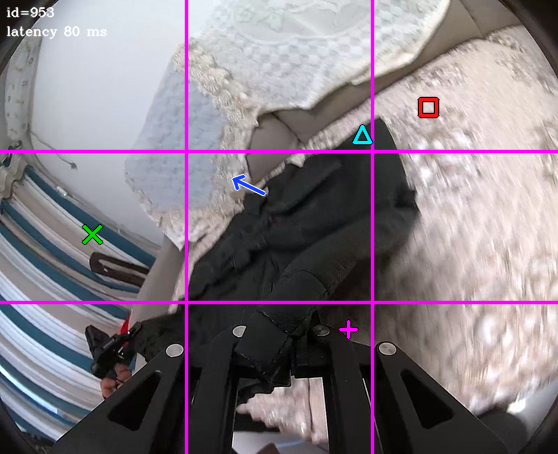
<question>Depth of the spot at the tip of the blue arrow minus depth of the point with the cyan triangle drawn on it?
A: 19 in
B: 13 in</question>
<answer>B</answer>
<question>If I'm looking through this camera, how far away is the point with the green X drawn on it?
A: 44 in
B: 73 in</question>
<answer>A</answer>
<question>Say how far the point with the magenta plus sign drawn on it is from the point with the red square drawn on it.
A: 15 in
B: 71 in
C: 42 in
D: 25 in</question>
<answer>A</answer>
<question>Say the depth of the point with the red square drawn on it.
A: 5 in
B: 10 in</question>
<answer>B</answer>
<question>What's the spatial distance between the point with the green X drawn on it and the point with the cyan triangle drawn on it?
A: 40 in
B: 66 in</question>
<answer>B</answer>
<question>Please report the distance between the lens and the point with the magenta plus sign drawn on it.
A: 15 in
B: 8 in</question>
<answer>B</answer>
